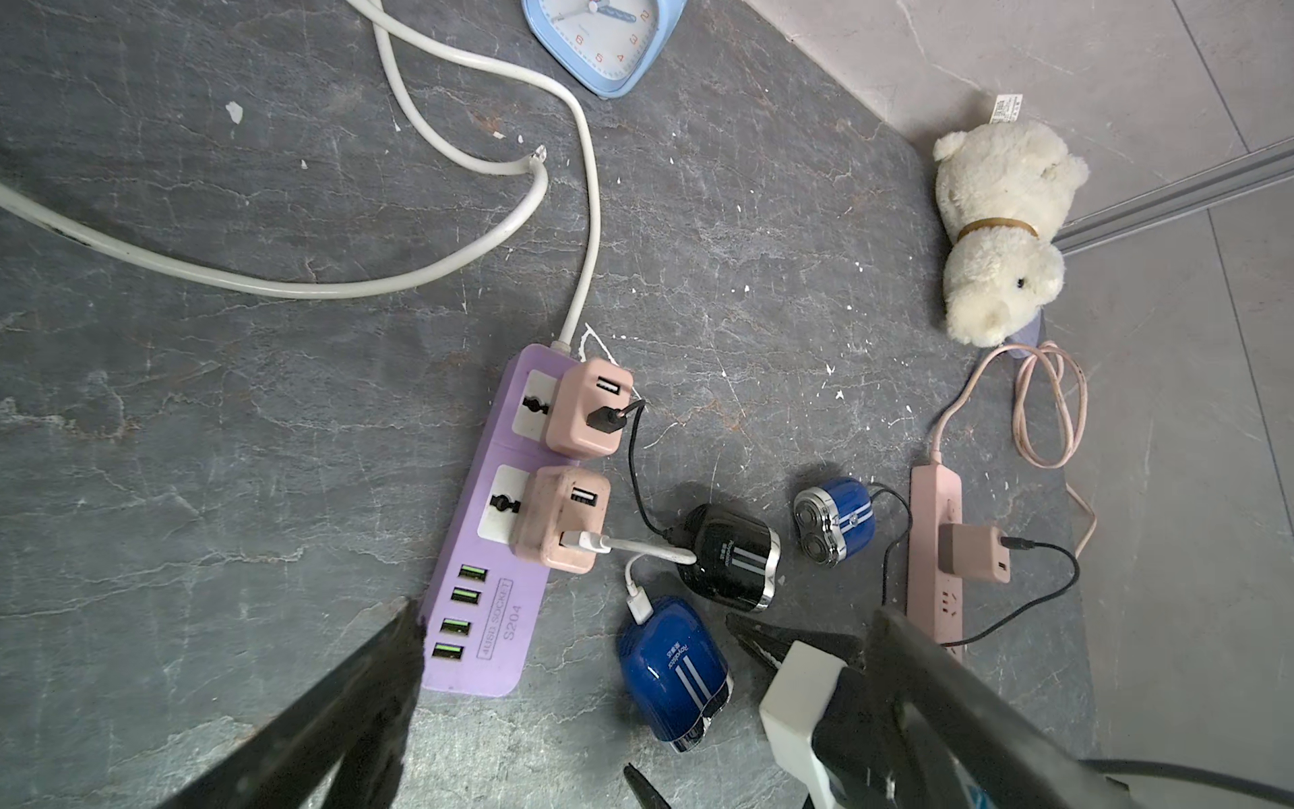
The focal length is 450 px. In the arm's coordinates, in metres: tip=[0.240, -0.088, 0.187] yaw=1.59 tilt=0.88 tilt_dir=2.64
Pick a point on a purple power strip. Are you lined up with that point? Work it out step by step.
Purple power strip: pixel (488, 609)
Where the gripper would land if lowered straight down: (489, 573)
Offset right in the picture ≈ 0.001 m
Offset up in the picture ≈ -0.015 m
Picture right, in the arm's axes = (cos(yaw), sin(yaw)) = (cos(1.59), sin(1.59)) = (-0.019, 1.000)
Picture up, in the arm's axes = (-sin(yaw), cos(yaw)) = (-1.000, -0.019)
Move = offset right · picture right + offset up · picture up = 0.001 · (-0.019, 1.000) + (-0.015) · (-1.000, -0.019) = (0.015, 0.001) m
Target = tip + move = (0.240, -0.088) + (0.015, 0.001) = (0.255, -0.087) m
Length of the move = √(0.015² + 0.001²) = 0.015 m
Lined up (within 0.02 m)? 0.015 < 0.02, so yes
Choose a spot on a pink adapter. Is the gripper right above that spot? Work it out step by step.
Pink adapter: pixel (556, 518)
Where the gripper would land if lowered straight down: (489, 573)
Offset right in the picture ≈ 0.014 m
Offset up in the picture ≈ 0.024 m
Picture right, in the arm's axes = (cos(yaw), sin(yaw)) = (cos(1.59), sin(1.59)) = (-0.019, 1.000)
Picture up, in the arm's axes = (-sin(yaw), cos(yaw)) = (-1.000, -0.019)
Move = offset right · picture right + offset up · picture up = 0.014 · (-0.019, 1.000) + 0.024 · (-1.000, -0.019) = (-0.024, 0.014) m
Target = tip + move = (0.240, -0.088) + (-0.024, 0.014) = (0.216, -0.074) m
Length of the move = √((-0.024)² + 0.014²) = 0.028 m
Lined up (within 0.02 m)? 0.028 ≥ 0.02, so no
